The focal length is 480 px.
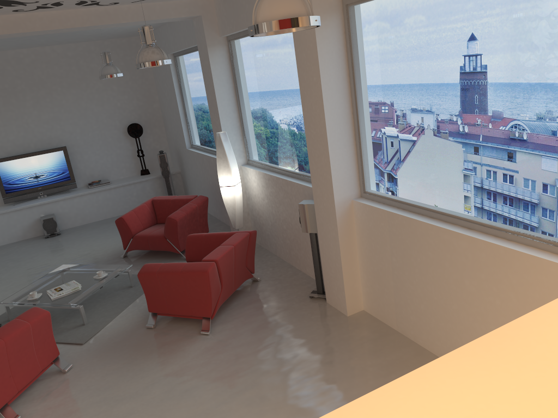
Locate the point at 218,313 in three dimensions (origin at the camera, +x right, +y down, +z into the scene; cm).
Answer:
(-67, 117, 538)

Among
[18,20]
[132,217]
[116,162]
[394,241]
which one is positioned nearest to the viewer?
[394,241]

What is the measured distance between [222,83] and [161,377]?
405 cm

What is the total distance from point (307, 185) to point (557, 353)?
424cm

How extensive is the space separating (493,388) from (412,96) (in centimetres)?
296

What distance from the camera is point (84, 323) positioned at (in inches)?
218

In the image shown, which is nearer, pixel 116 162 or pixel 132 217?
pixel 132 217

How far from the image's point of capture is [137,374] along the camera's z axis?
4.47m

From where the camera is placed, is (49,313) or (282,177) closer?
(49,313)

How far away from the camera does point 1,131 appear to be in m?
9.36

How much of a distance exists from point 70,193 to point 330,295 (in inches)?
265

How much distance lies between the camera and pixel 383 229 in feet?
14.2

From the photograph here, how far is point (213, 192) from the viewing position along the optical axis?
8.69 meters

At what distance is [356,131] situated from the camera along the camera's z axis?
4.49m

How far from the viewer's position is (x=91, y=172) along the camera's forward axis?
10247 mm

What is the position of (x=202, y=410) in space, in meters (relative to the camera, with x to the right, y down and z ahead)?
(-0.61, 1.62, 3.87)

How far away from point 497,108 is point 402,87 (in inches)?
35.5

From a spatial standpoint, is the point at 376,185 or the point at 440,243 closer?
the point at 440,243

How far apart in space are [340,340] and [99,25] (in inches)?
185

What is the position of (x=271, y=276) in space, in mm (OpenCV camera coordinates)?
(-93, 854, 6131)

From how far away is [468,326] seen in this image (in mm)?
3670

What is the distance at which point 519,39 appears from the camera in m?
2.85

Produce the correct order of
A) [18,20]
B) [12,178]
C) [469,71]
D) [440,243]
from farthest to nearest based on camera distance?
[12,178]
[18,20]
[440,243]
[469,71]
